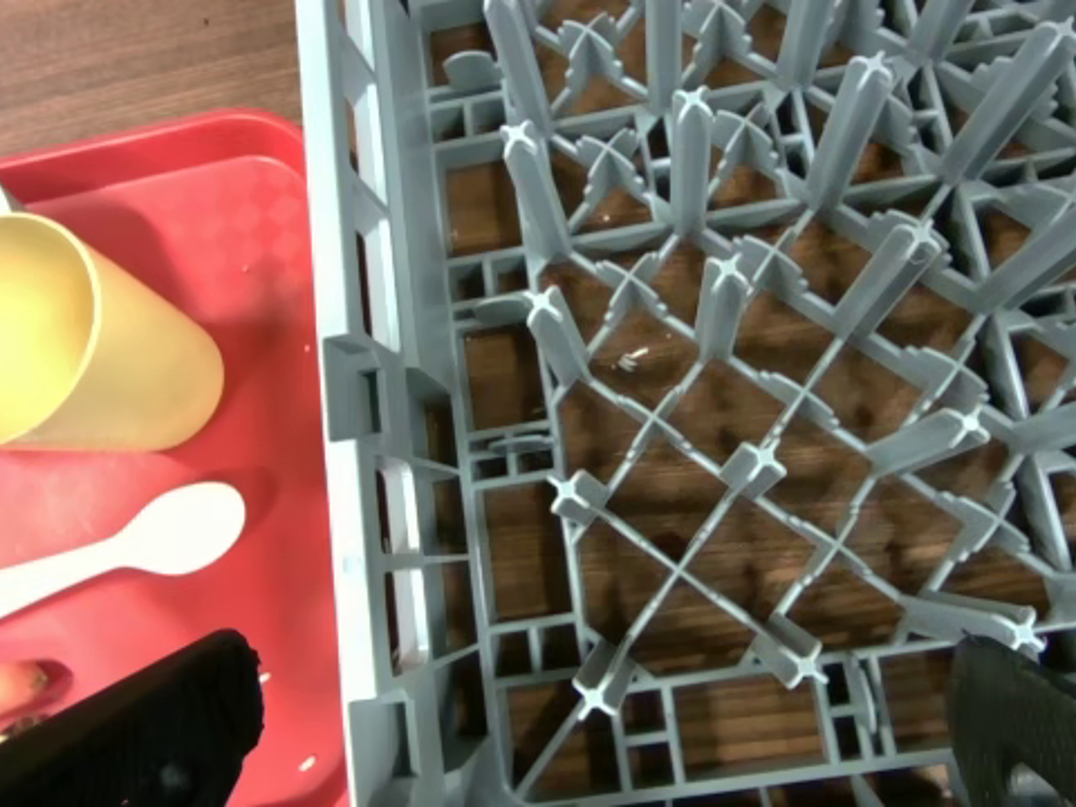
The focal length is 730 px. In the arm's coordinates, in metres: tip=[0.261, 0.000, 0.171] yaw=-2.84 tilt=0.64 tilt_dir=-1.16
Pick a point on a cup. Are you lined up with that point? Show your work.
Cup: pixel (93, 368)
Spot straight below the gripper: (638, 596)
Error right in the image ≈ -0.169 m
Error up in the image ≈ 0.070 m
Image right, in the arm's axes = (cos(yaw), sin(yaw)) = (cos(-2.84), sin(-2.84)) = (-0.955, -0.297)
Image up, in the arm's axes = (-sin(yaw), cos(yaw)) = (0.297, -0.955)
Move = error right * image right + error up * image up = -0.169 * (-0.955, -0.297) + 0.070 * (0.297, -0.955) = (0.182, -0.017) m
New position = tip + move = (0.261, 0.000) + (0.182, -0.017) = (0.443, -0.017) m
Length of the move = sqrt(0.182^2 + (-0.017)^2) = 0.183 m
Lined up (within 0.02 m)? 0.183 >= 0.02, so no
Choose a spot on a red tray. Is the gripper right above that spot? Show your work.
Red tray: pixel (175, 193)
Spot straight below the gripper: (638, 596)
Error right in the image ≈ -0.211 m
Error up in the image ≈ 0.174 m
Image right, in the arm's axes = (cos(yaw), sin(yaw)) = (cos(-2.84), sin(-2.84)) = (-0.955, -0.297)
Image up, in the arm's axes = (-sin(yaw), cos(yaw)) = (0.297, -0.955)
Move = error right * image right + error up * image up = -0.211 * (-0.955, -0.297) + 0.174 * (0.297, -0.955) = (0.253, -0.104) m
New position = tip + move = (0.261, 0.000) + (0.253, -0.104) = (0.514, -0.104) m
Length of the move = sqrt(0.253^2 + (-0.104)^2) = 0.274 m
Lined up (within 0.02 m)? 0.274 >= 0.02, so no
